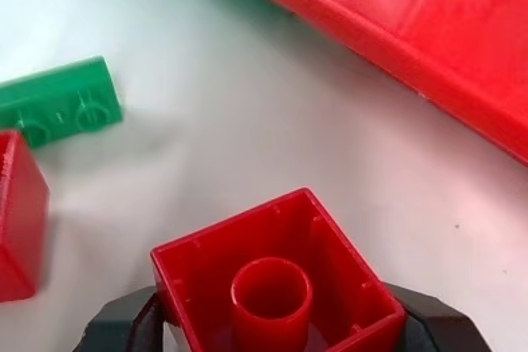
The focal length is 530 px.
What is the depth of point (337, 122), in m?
0.146
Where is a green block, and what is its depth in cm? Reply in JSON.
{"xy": [66, 101], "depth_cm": 13.5}
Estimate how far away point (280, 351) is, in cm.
8.5
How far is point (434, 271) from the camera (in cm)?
11.8
